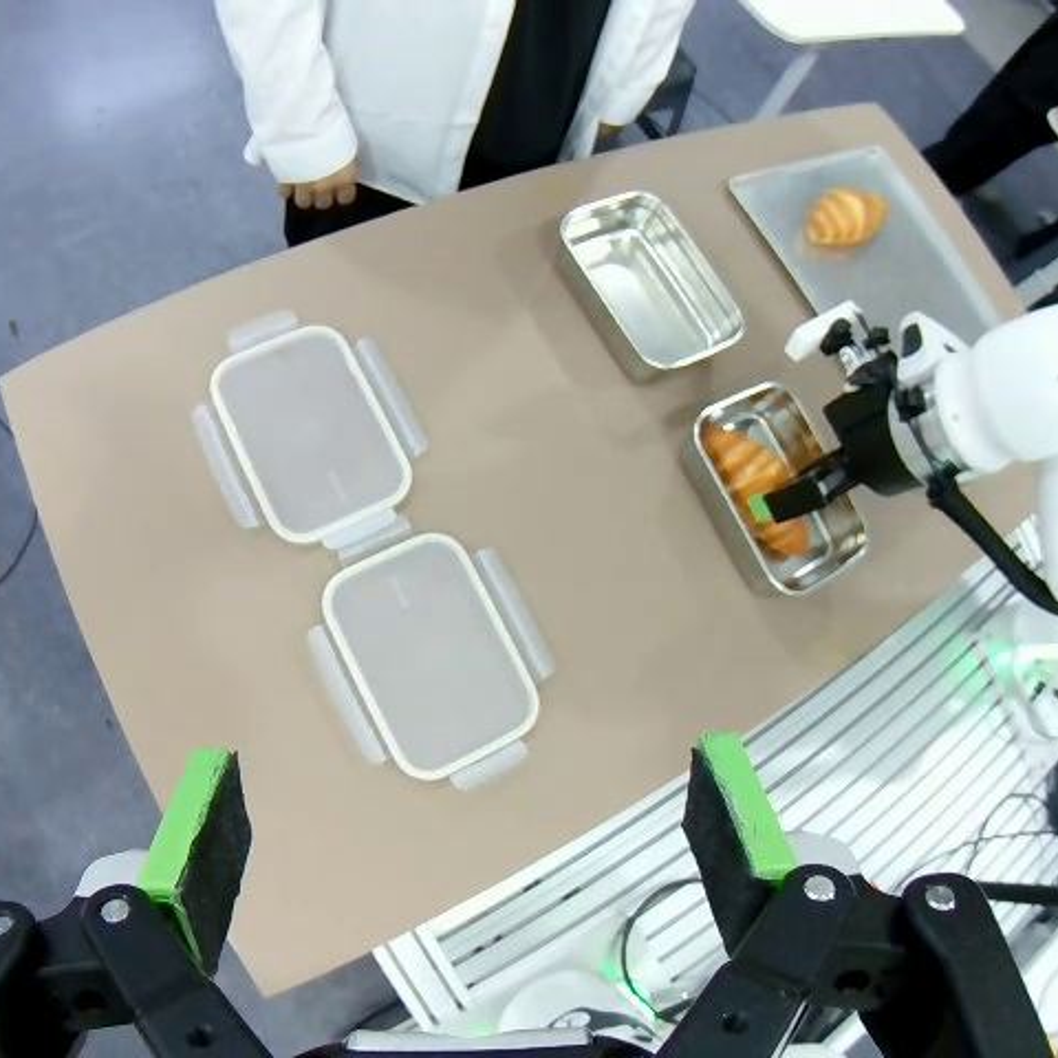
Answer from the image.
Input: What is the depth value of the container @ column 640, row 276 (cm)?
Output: about 77.9 cm
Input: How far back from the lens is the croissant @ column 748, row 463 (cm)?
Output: about 70.0 cm
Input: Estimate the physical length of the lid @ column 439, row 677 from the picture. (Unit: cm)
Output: about 18.8 cm
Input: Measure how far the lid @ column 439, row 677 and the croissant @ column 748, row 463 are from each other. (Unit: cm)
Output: about 33.8 cm
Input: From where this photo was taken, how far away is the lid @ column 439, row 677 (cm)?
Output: about 64.8 cm
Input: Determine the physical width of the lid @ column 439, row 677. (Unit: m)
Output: about 0.134 m
